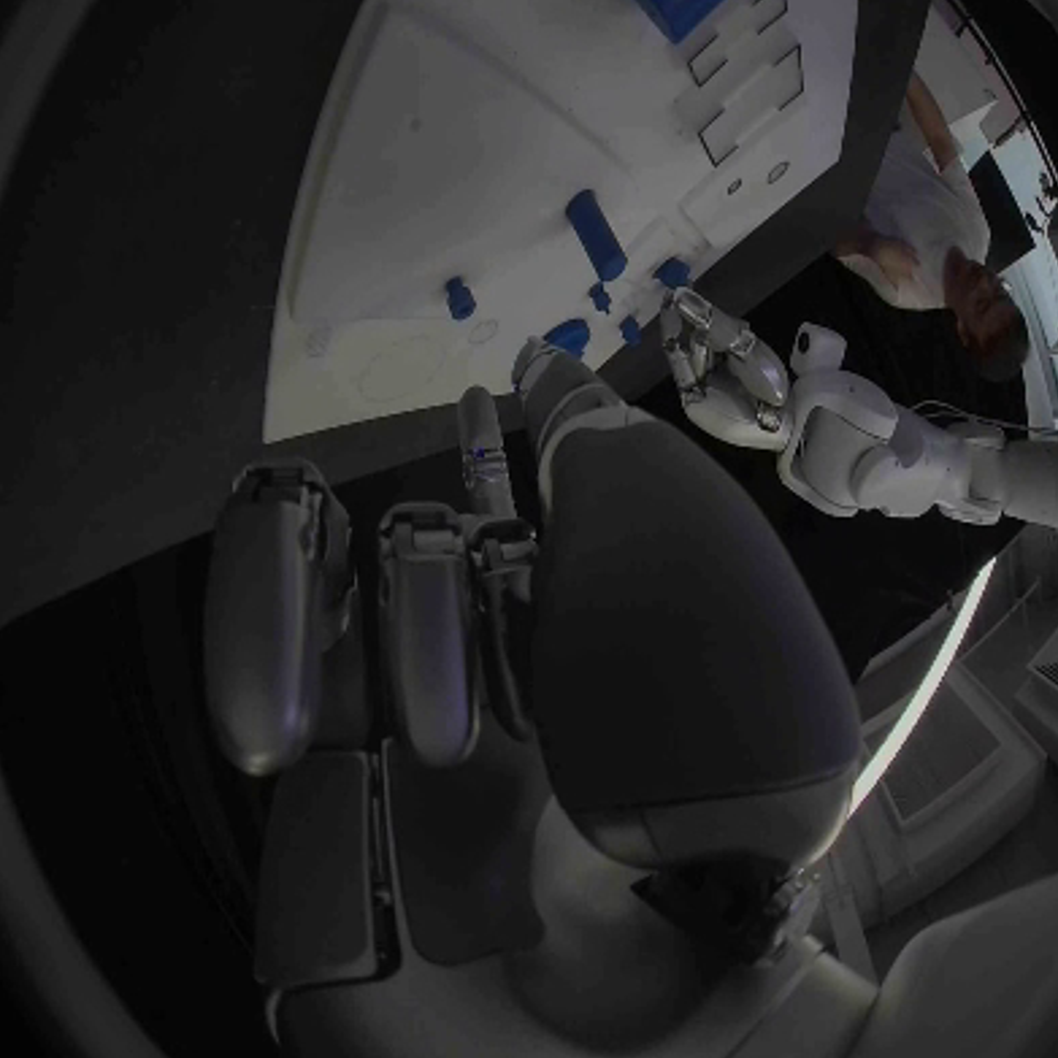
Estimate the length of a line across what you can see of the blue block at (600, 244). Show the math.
Physical size ~ 3.9 cm
Opposite edges: (576, 198), (617, 275)
Apparent size = sqrt((617 - 576)**2 + (275 - 198)**2) = 87 px
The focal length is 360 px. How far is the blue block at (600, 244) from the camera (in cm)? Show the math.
Distance from the camera = focal length * physical size / apparent size = 360 * 3.9 / 87 = 16.1 cm
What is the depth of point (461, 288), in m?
0.167
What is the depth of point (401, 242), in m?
0.129
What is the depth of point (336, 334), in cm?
16.7
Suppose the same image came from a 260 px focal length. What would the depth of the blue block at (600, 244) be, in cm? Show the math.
Distance from the camera = focal length * physical size / apparent size = 260 * 3.9 / 87 = 11.7 cm
